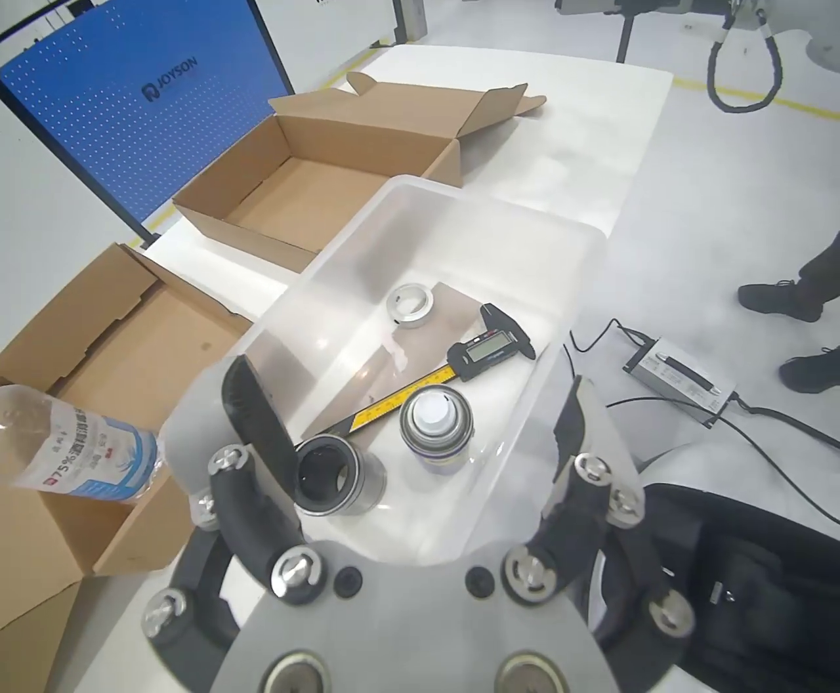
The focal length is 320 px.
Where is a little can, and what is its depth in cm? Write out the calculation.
Location: (435, 428)
Endpoints: (400, 429), (474, 429)
Span in pixels = 474 - 400 = 74 px
True span ≈ 4.1 cm
Depth = focal length * true span / span in pixels = 320 * 4.1 / 74 = 17.7 cm
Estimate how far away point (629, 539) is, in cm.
7.4
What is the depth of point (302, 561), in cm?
6.0
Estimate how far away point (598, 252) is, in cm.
22.6
